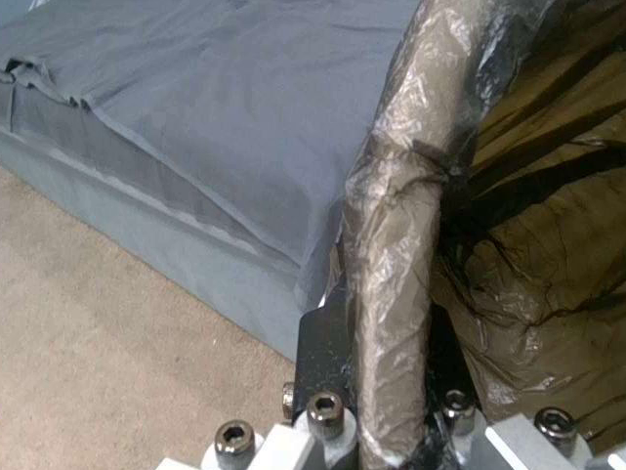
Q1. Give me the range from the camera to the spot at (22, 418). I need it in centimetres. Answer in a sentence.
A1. The camera is separated from the spot at (22, 418) by 71.8 cm.

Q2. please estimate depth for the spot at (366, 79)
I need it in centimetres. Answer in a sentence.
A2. The distance between the lens and the spot at (366, 79) is 52.1 cm.

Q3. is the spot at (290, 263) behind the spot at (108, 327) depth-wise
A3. No

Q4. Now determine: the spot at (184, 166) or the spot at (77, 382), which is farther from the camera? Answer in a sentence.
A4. Checking the spot at (184, 166) against the spot at (77, 382), the farther from the camera turns out to be the spot at (77, 382).

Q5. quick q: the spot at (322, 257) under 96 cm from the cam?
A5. Yes

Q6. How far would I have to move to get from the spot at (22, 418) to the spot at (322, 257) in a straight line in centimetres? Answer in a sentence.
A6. The segment joining the spot at (22, 418) and the spot at (322, 257) has a length of 55.5 cm.

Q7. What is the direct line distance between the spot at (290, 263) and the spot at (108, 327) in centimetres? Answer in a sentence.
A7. The distance of the spot at (290, 263) from the spot at (108, 327) is about 46.1 cm.

